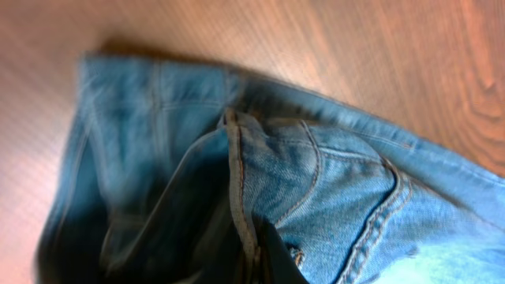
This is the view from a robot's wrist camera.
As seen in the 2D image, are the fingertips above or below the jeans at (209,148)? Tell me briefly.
The fingertips appear below the jeans at (209,148) in the 2D image.

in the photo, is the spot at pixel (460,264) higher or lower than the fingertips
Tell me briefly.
The spot at pixel (460,264) is lower in the photo.

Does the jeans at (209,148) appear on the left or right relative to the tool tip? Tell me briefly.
To reach the jeans at (209,148), the hand has to go left.

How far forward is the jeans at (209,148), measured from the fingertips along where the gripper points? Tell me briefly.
To be level with the jeans at (209,148), the gripper must still advance 76 mm.

